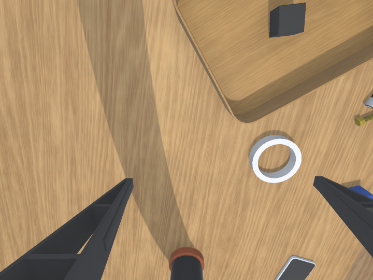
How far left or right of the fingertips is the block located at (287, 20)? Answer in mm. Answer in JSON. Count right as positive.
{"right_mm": 136}
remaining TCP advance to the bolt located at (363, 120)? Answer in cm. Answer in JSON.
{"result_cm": 29.3}
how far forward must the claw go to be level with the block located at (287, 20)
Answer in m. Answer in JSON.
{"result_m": 0.272}
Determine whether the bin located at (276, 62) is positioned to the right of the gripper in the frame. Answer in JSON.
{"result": true}
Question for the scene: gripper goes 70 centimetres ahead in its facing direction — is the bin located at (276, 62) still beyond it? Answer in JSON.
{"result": false}
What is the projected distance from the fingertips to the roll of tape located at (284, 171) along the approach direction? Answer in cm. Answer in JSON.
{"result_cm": 29.3}
